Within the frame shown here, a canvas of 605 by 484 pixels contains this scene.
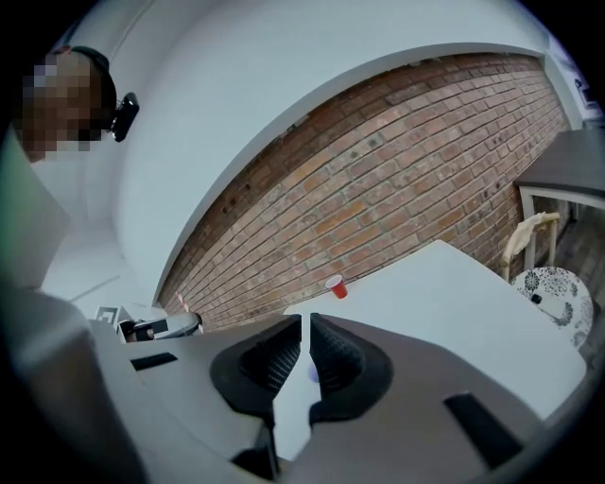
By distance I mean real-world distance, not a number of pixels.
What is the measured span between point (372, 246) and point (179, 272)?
5.227 ft

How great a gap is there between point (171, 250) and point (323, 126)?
1.172 metres

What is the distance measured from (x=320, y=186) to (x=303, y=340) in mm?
617

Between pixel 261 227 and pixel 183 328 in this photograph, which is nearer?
pixel 183 328

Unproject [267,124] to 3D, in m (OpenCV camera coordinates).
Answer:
(-0.131, -0.421, 0.416)

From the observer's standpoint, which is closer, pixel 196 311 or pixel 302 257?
pixel 302 257

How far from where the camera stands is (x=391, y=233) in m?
0.550

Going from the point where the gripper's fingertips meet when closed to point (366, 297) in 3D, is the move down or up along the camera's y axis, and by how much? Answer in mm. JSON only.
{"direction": "down", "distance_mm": 158}

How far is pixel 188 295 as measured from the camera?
1.147 m

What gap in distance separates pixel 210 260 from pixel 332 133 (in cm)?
103.7

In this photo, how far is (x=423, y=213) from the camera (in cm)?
49.2

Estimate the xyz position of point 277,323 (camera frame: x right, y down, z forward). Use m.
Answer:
(-0.018, 0.054, 0.085)

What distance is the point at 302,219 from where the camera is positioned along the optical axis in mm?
636

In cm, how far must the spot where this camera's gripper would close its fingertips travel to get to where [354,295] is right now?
52.0

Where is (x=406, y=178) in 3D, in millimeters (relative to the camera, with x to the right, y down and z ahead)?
(409, -258, 476)

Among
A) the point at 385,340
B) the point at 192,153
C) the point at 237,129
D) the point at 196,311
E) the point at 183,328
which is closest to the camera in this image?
the point at 385,340

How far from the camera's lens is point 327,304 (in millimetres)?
607

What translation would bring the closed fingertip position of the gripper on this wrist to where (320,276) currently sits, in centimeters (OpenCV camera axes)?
(8.7, 11.9, 58.5)

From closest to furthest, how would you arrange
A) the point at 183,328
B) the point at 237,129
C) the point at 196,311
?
1. the point at 183,328
2. the point at 237,129
3. the point at 196,311

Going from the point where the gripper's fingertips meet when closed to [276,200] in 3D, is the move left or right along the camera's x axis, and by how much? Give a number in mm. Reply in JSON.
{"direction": "left", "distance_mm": 125}

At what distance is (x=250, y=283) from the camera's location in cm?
83.2

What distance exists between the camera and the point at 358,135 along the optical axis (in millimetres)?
477

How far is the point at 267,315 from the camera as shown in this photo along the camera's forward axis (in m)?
0.881

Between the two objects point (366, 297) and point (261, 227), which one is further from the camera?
point (261, 227)

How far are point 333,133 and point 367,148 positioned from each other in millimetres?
152

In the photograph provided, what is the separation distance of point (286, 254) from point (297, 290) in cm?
21.3

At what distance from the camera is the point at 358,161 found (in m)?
0.509
